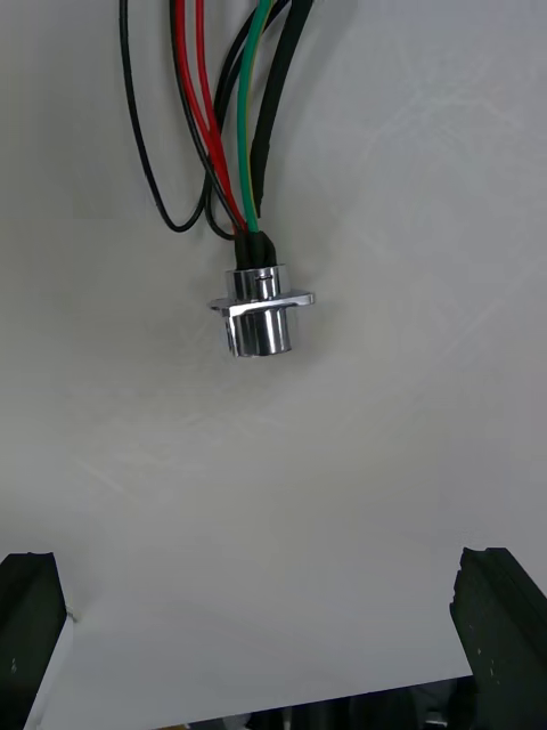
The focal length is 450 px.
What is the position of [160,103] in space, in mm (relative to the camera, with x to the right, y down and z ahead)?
(-33, -79, 134)

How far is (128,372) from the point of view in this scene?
0.199 m

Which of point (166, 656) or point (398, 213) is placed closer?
point (398, 213)

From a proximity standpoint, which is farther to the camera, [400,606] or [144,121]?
[400,606]

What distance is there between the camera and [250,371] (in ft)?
0.616

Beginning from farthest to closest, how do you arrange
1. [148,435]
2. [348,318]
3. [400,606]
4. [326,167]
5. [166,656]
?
[166,656]
[400,606]
[148,435]
[348,318]
[326,167]

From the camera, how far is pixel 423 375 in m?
0.175

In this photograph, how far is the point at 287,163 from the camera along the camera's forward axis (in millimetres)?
139

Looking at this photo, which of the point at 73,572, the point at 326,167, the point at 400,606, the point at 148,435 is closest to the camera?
the point at 326,167

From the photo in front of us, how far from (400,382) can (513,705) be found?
0.112 metres

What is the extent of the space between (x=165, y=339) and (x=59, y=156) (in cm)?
7.5

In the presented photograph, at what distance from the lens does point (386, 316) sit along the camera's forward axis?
0.163 metres

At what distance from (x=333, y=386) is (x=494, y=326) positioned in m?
0.064

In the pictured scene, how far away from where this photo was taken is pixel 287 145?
0.136 meters

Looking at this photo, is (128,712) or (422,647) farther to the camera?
(128,712)

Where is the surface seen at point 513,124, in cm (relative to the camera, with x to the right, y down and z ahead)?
(6.8, -6.7, 12.4)

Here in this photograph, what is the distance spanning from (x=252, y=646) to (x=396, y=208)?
331mm

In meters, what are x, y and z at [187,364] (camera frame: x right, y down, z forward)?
(-0.035, 0.000, 0.191)

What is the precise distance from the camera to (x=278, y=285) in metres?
0.150

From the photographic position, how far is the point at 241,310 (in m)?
0.149

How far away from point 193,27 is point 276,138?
36 mm

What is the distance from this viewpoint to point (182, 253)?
0.162 metres

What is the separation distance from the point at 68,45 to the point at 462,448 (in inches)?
8.01
